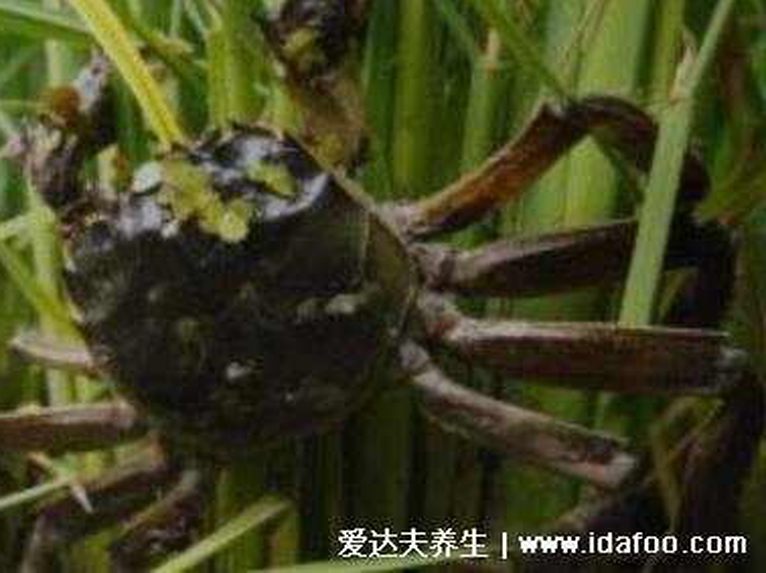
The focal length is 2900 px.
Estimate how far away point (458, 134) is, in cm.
52.0
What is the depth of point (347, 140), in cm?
50.2
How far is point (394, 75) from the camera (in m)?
0.511
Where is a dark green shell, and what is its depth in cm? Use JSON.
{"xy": [242, 298], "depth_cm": 51.3}
